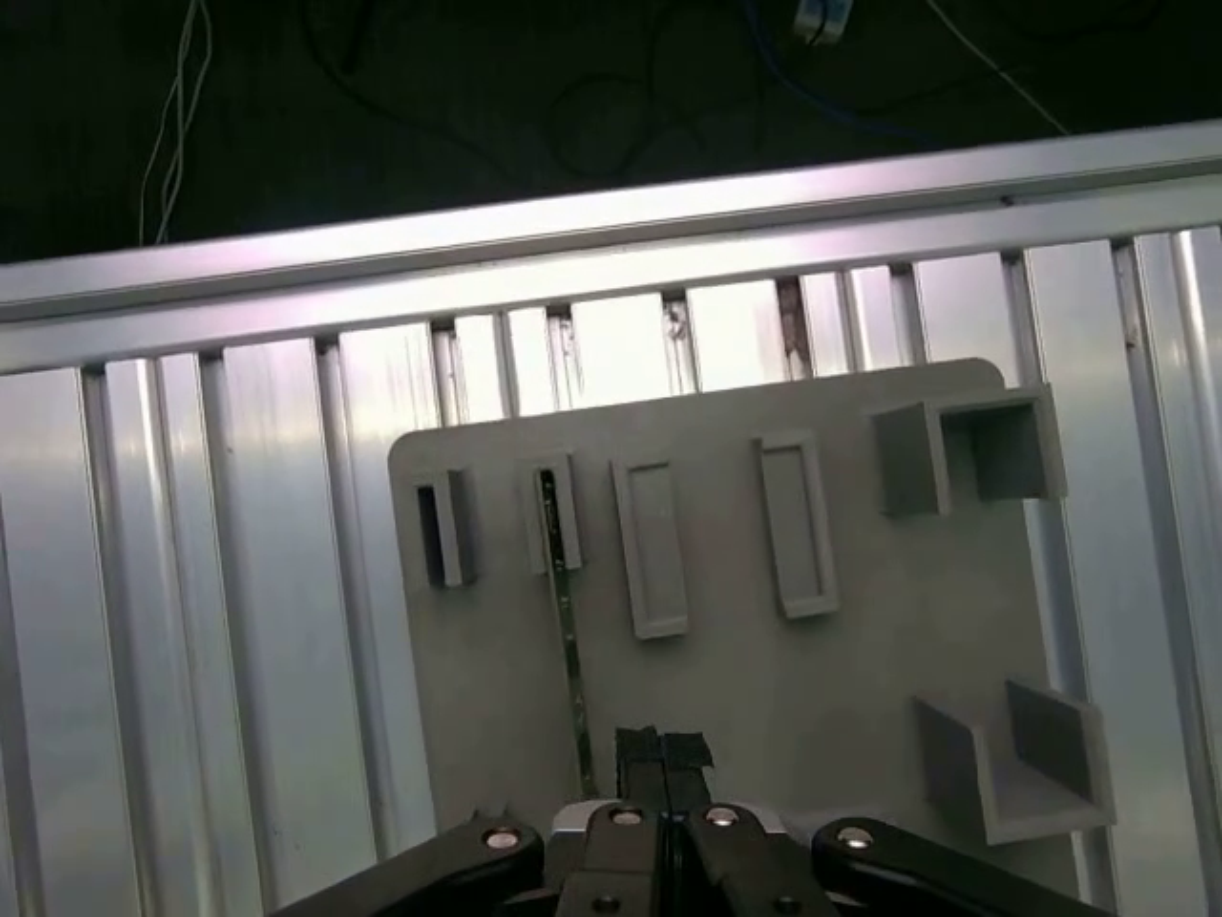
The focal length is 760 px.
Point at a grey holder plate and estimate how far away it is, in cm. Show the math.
Pixel: (795, 658)
Edges: (421, 701), (1037, 621)
Size in the image = √((1037 − 421)² + (701 − 621)²) = 621 px
Physical size ≈ 20.6 cm
Distance = focal length × physical size / size in the image = 760 × 20.6 / 621 = 25.2 cm
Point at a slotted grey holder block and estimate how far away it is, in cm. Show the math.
Pixel: (1037, 782)
Edges: (925, 775), (1104, 746)
Size in the image = √((1104 − 925)² + (775 − 746)²) = 181 px
Physical size ≈ 5.1 cm
Distance = focal length × physical size / size in the image = 760 × 5.1 / 181 = 21.4 cm
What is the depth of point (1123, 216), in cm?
26.3
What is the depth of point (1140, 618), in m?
0.259
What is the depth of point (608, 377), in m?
0.258
